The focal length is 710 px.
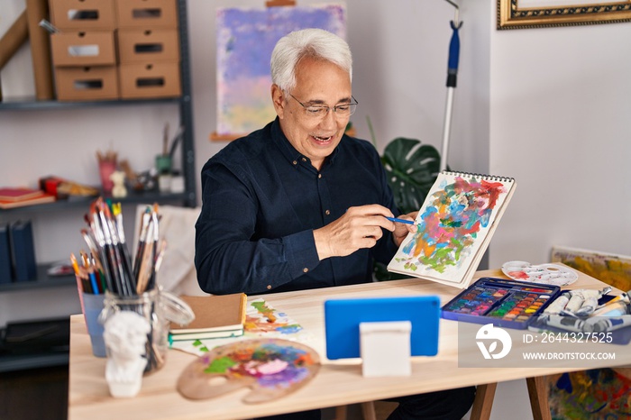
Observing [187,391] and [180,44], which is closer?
[187,391]

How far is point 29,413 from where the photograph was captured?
10.3ft

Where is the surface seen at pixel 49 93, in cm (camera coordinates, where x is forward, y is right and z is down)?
(347, -130, -57)

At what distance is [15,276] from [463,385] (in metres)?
2.79

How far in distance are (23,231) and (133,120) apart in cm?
82

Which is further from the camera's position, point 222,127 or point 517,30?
point 222,127

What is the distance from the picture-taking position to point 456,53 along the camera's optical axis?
2.90 metres

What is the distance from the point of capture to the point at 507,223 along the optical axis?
114 inches

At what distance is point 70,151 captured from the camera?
149 inches

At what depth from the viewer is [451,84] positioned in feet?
9.57

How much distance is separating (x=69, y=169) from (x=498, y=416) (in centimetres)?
252

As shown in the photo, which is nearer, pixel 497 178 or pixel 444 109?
pixel 497 178

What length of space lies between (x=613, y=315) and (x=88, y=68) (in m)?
2.69

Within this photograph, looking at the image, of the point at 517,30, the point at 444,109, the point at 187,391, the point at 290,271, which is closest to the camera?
the point at 187,391

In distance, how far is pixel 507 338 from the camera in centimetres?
153

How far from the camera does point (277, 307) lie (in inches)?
69.9

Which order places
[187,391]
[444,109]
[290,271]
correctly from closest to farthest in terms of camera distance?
[187,391] < [290,271] < [444,109]

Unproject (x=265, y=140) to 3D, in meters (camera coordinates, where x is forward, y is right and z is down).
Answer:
(2.18, -0.15, -0.21)

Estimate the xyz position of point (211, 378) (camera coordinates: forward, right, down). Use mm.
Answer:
(1385, -203, 327)

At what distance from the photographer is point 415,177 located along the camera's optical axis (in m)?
3.10

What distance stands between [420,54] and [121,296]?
2.45 m

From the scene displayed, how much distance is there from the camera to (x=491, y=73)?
9.23 feet

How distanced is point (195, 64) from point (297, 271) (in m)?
2.27
